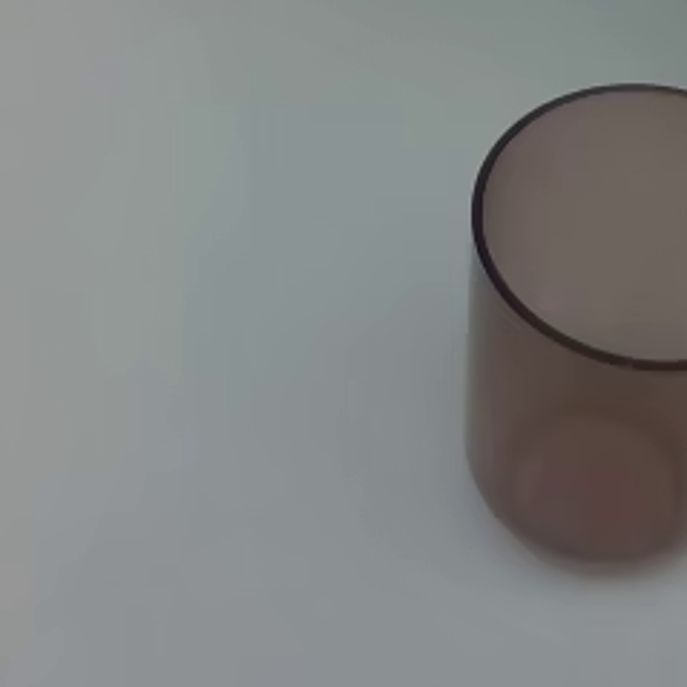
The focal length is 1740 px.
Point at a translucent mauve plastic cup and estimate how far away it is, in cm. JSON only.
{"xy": [651, 228], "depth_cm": 38.5}
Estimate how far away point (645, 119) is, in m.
0.361
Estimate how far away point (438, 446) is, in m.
0.422
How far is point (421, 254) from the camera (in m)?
0.460
